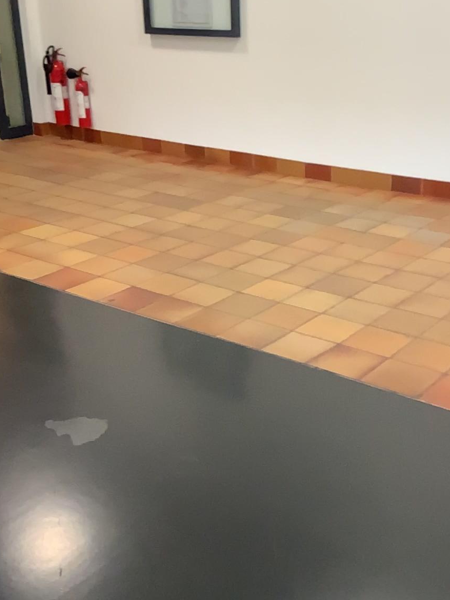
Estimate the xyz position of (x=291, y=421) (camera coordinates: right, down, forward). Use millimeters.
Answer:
(238, 437, 2968)

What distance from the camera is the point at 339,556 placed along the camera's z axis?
2.27 metres

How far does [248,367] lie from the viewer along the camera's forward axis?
11.1 feet

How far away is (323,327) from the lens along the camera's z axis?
12.2ft

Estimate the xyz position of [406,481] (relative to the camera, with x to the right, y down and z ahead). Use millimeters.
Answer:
(569, 571, 2595)

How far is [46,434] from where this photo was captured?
115 inches

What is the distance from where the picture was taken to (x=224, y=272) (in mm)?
4438

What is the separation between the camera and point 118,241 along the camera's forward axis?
16.3ft

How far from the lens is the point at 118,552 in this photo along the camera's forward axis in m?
2.31

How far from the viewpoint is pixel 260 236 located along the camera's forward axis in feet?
16.4

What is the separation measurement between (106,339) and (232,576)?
1670mm

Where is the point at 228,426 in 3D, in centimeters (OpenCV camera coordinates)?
(1, 45, 296)

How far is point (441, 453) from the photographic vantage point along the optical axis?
2739 millimetres
